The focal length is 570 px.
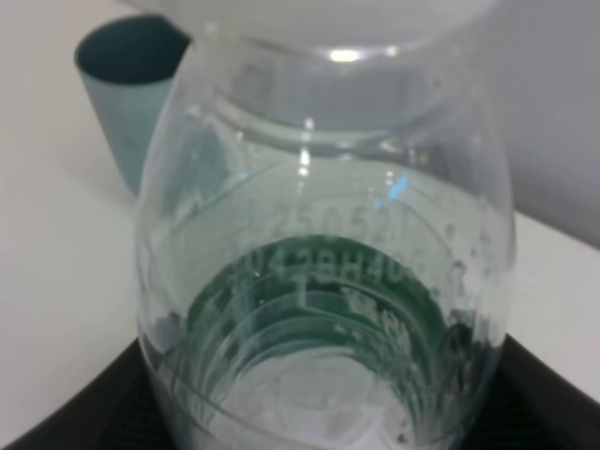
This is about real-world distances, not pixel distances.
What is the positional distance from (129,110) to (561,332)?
0.254 meters

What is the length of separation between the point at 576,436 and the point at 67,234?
31.6 cm

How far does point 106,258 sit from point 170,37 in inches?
5.53

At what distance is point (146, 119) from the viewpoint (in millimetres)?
309

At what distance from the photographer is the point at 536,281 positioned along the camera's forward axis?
12.80 inches

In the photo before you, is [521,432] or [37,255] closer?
[521,432]

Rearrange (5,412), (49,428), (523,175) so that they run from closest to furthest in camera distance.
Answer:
1. (49,428)
2. (5,412)
3. (523,175)

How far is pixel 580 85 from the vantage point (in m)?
0.320

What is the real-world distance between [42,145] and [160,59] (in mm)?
109

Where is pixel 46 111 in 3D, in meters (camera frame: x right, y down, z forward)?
(-0.188, -0.084, 0.425)

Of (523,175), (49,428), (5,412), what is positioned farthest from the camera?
(523,175)

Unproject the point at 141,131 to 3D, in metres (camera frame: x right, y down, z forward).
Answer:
(-0.089, -0.052, 0.316)

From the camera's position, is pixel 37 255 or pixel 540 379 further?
pixel 37 255

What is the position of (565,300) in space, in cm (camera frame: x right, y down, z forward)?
(14.5, 4.1, 31.6)

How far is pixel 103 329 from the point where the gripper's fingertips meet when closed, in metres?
0.206

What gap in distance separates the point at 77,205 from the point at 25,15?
26.2cm

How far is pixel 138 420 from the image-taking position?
0.352ft

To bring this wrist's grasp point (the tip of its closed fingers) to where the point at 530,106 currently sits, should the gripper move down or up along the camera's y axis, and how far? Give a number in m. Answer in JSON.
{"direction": "up", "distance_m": 0.102}

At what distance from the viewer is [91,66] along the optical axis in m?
0.325

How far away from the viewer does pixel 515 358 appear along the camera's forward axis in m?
0.105

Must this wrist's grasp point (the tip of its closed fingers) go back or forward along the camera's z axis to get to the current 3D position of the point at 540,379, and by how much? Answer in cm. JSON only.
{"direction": "back", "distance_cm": 2.5}

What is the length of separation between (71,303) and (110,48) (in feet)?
0.487

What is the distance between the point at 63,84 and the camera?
0.448m

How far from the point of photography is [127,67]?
0.351 meters

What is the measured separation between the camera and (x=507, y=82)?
349 millimetres

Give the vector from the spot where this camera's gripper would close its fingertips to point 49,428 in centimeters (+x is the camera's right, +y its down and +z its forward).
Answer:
(-3.8, -0.2, -4.0)

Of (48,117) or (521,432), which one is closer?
(521,432)
